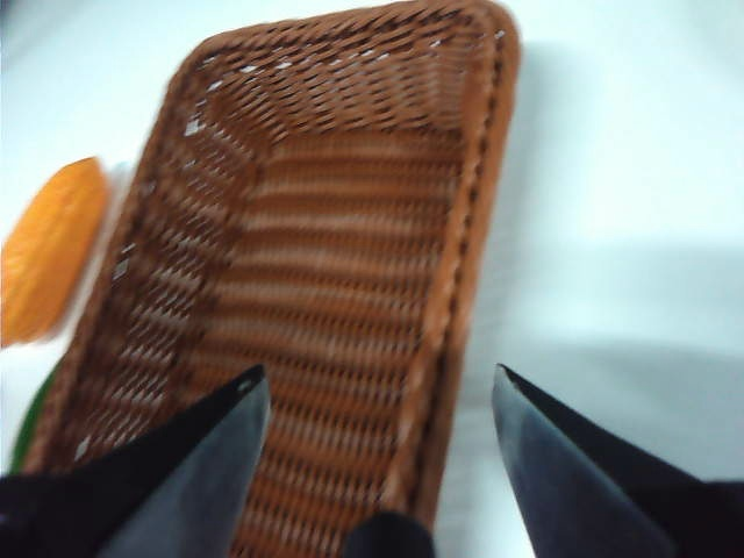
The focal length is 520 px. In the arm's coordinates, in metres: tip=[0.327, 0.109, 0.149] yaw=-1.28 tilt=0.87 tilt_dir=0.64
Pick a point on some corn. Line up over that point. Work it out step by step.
Corn: at (48, 249)
Going straight down, the gripper lands at: (454, 440)
Gap right in the image: about -0.253 m
Gap up in the image: about 0.125 m
Image right, in the arm's axes = (cos(yaw), sin(yaw)) = (cos(-1.28), sin(-1.28)) = (0.287, -0.958)
Image up, in the arm's axes = (-sin(yaw), cos(yaw)) = (0.958, 0.287)
Move = gap right * image right + gap up * image up = -0.253 * (0.287, -0.958) + 0.125 * (0.958, 0.287) = (0.047, 0.278) m
New position = tip + move = (0.327, 0.109) + (0.047, 0.278) = (0.374, 0.387) m
Distance to move = sqrt(0.047^2 + 0.278^2) = 0.282 m
Already lined up (within 0.02 m)? 0.282 >= 0.02, so no
